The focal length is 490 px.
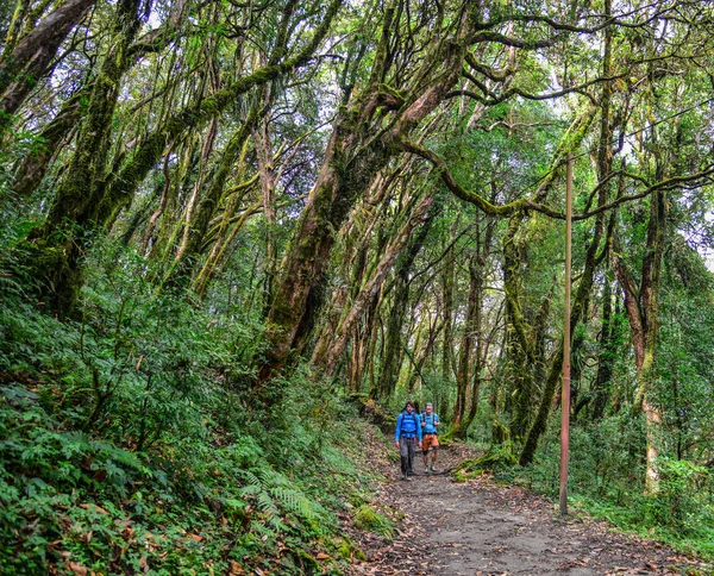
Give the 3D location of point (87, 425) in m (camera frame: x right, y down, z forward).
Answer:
(-2.15, 1.10, 3.94)

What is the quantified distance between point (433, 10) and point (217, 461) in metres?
11.3

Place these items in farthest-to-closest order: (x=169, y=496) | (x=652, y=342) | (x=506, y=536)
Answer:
(x=652, y=342) → (x=506, y=536) → (x=169, y=496)

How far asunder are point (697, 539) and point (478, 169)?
1062 cm

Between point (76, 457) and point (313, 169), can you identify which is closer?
point (76, 457)

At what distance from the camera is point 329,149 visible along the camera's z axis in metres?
8.42

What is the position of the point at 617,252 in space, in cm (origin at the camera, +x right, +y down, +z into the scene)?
(786, -106, 1492)

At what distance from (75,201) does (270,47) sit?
7.56 meters

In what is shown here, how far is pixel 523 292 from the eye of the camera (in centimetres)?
2000

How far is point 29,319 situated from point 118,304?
2.67 feet

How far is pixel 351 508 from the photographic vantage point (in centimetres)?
727

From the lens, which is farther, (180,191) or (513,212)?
(180,191)

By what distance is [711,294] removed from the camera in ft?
53.5

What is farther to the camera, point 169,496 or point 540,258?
point 540,258

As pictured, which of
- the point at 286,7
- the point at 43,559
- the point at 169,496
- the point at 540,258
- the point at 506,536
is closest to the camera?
the point at 43,559

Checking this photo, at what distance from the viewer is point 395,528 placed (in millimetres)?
7297

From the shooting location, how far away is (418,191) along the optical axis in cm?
1719

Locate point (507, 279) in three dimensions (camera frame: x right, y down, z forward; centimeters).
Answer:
(432, -26, 1416)

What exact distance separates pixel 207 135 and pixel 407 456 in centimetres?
920

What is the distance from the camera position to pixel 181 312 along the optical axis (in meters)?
4.54

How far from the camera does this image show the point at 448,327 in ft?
75.2

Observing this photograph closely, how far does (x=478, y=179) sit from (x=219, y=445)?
1192 cm

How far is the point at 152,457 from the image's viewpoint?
4.33 meters
